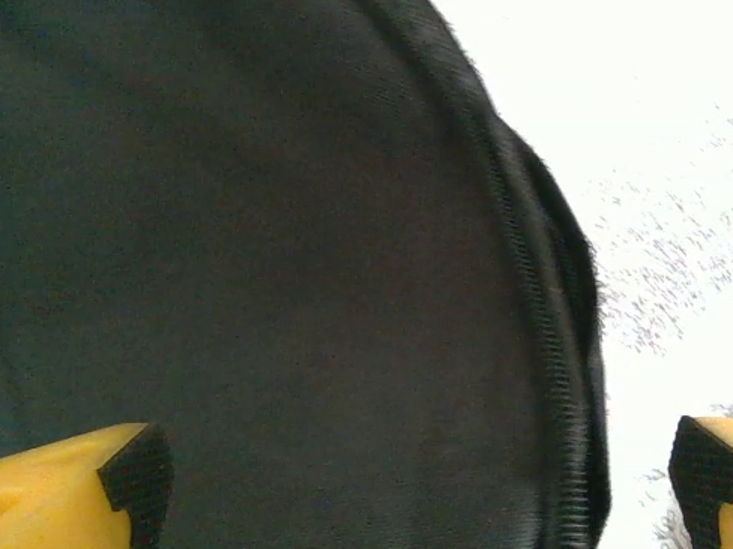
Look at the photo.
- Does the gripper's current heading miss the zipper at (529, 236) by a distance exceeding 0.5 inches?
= Yes.
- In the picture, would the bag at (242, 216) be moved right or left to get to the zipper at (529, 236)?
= right
